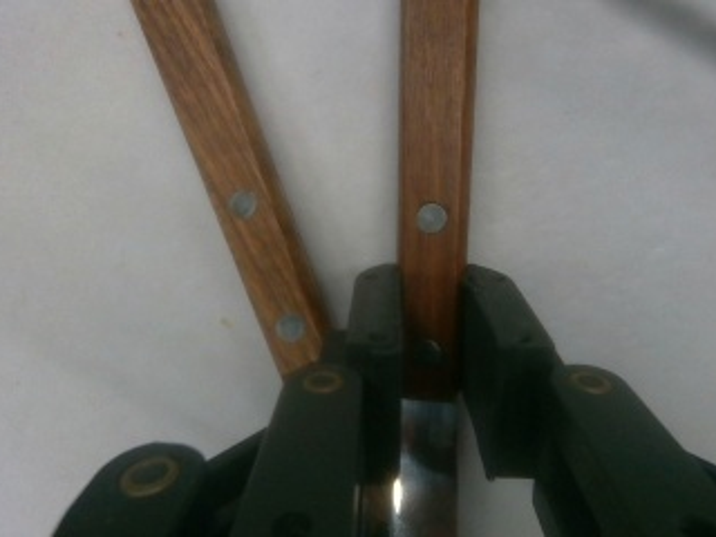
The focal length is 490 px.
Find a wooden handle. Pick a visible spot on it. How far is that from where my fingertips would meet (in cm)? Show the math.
Where the fingertips would meet: at (425, 296), depth: about 11.2 cm
Wooden handle: at (180, 23), depth: about 8.3 cm
Forward = object depth - fingertip depth = 8.3 - 11.2 = -2.9 cm
Right of the fingertips: about -4.4 cm
Down from the fingertips: about -4.8 cm
Straight-line distance = sqrt(forward^2 + right^2 + down^2) = sqrt((-2.9)^2 + (-4.4)^2 + (-4.8)^2) = 7.1 cm
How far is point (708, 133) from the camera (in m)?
0.10
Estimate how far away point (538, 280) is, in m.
0.11
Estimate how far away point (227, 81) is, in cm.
8.2
